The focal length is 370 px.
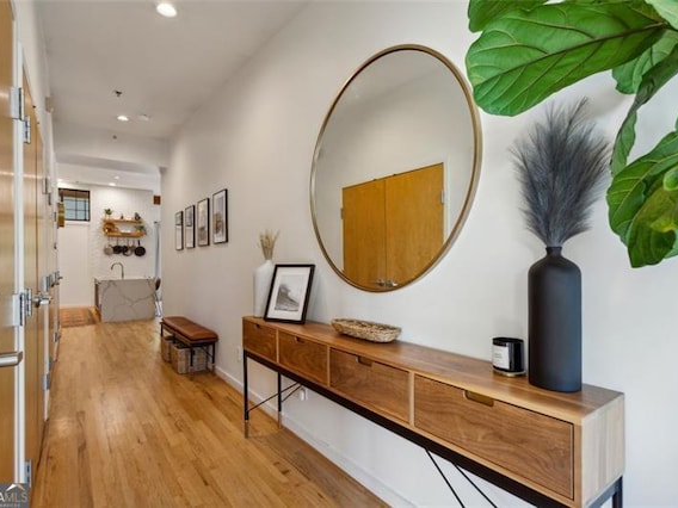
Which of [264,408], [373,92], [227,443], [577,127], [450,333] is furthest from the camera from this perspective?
[264,408]

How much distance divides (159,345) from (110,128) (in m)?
3.07

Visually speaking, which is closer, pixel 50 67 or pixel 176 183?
pixel 50 67

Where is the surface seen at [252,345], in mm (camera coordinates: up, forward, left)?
(-627, 2568, 595)

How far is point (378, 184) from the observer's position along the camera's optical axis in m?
1.99

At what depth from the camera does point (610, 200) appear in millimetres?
675

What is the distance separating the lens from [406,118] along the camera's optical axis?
1.85m

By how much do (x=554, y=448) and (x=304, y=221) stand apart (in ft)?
6.38

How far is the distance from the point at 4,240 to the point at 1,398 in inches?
19.8

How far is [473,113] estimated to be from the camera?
1544 millimetres

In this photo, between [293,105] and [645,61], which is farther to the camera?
[293,105]

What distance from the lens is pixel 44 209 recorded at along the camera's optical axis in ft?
9.54

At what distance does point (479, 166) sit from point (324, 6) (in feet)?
5.47

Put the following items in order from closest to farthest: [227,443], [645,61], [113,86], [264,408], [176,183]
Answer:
[645,61] < [227,443] < [264,408] < [113,86] < [176,183]

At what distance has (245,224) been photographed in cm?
339

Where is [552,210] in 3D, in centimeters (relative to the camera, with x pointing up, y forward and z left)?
(14, 117, -66)

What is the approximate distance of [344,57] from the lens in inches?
89.0

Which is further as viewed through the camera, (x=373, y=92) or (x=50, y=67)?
(x=50, y=67)

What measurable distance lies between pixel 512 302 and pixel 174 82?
3759 millimetres

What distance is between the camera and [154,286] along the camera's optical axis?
7974 mm

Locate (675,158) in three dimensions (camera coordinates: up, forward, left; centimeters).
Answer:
(15, 58, -52)

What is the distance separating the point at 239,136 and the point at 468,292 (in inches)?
109

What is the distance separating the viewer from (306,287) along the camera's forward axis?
2442 millimetres
